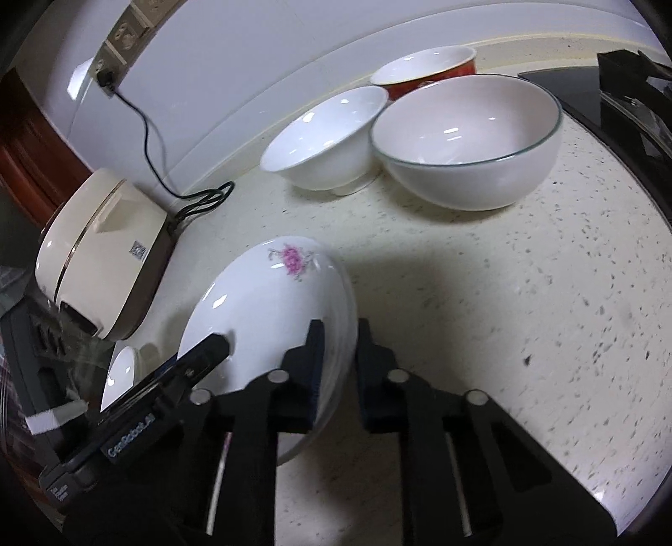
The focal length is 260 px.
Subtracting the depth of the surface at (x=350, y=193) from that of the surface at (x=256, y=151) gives 15.6 cm.
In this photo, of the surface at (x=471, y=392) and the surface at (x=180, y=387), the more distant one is the surface at (x=180, y=387).
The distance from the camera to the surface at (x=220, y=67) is 25.1 cm.
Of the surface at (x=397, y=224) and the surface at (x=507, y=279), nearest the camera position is the surface at (x=507, y=279).
